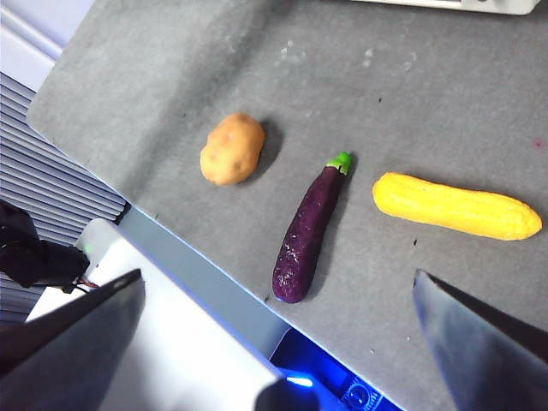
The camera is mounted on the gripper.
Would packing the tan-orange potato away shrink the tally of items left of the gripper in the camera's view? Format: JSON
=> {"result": "yes"}
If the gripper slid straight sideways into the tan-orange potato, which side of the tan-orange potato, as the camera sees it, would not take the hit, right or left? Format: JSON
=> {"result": "left"}
